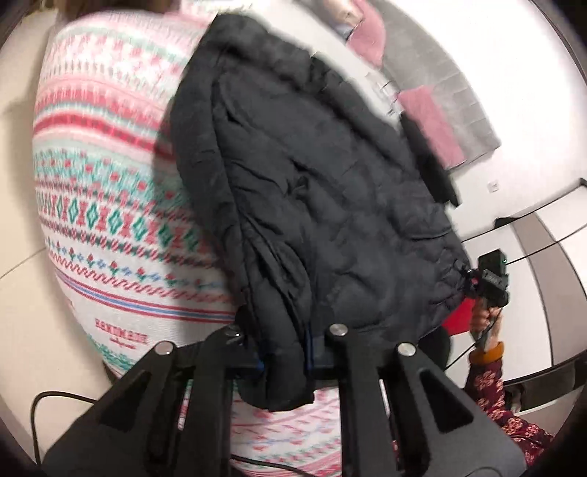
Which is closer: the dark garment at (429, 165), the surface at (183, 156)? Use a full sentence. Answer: Checking the dark garment at (429, 165) against the surface at (183, 156), the one with less depth is the surface at (183, 156).
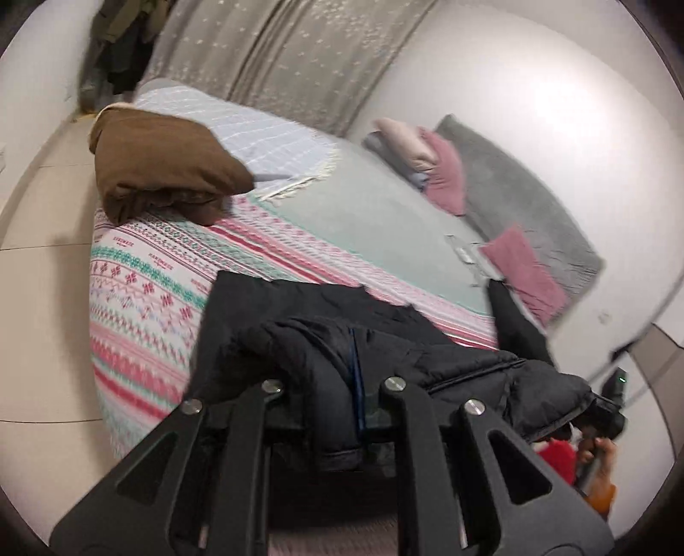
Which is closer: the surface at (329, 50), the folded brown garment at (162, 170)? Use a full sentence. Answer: Checking the surface at (329, 50) against the folded brown garment at (162, 170), the one with less depth is the folded brown garment at (162, 170).
